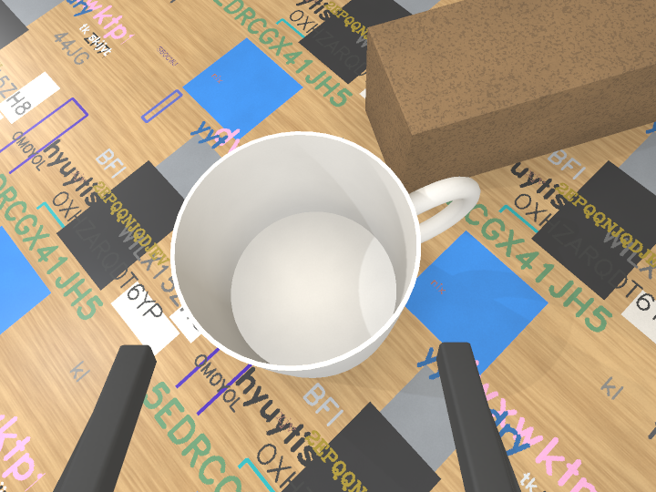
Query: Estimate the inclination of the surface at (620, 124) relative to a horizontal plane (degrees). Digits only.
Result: 90
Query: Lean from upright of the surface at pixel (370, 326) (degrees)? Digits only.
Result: 90
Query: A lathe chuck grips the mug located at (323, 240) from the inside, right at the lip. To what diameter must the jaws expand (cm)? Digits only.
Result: 9.6
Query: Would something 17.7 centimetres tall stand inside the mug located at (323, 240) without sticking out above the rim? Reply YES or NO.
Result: NO
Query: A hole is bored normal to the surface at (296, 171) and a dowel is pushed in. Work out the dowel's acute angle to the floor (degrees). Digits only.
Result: 0
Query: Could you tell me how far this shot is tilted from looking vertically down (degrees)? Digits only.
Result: 19
